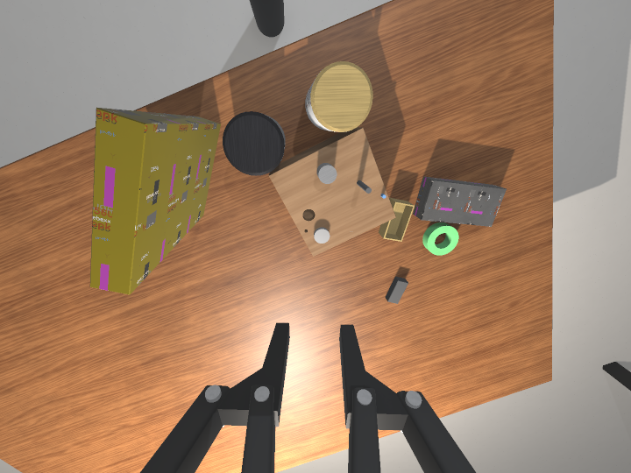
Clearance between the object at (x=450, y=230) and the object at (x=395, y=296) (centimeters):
7
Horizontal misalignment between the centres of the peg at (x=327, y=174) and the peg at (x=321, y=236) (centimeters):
10
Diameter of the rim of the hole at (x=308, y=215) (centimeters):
2
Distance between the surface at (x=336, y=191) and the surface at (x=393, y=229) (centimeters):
17
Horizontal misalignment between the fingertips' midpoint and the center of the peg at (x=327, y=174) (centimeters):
5
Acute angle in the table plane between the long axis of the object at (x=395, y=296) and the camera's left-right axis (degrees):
72
